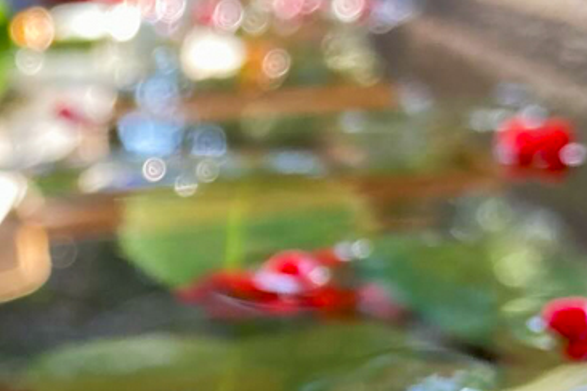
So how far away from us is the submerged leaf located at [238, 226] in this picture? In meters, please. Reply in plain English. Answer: Along the camera's viewing axis, the submerged leaf located at [238, 226] is 0.468 meters out.
